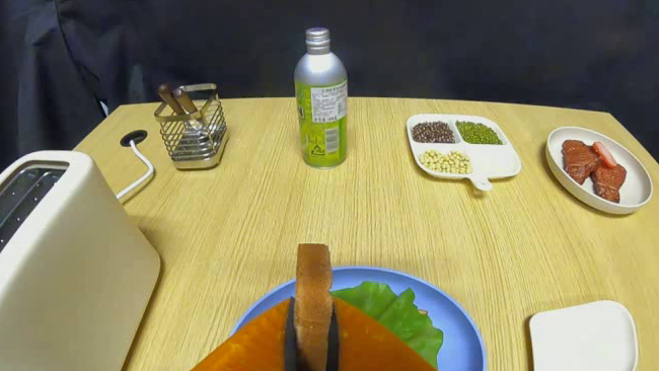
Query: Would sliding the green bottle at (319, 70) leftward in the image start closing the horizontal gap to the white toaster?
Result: yes
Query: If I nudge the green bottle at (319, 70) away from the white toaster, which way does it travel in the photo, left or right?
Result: right
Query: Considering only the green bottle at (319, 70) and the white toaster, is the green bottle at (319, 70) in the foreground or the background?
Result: the background
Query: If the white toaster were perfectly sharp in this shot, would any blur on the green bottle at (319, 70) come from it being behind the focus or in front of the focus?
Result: behind the focus
